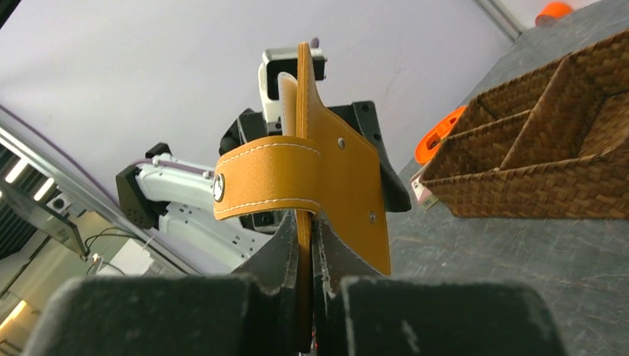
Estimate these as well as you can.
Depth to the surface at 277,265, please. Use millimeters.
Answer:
I'd estimate 84mm.
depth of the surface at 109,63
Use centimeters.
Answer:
Close to 78.0cm.
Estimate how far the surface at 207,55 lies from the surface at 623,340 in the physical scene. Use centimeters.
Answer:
~84.0cm
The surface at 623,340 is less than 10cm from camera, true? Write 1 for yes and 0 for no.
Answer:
0
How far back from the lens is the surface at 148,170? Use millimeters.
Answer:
487mm, roughly.
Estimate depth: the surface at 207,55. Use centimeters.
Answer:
Depth: 79.5cm.
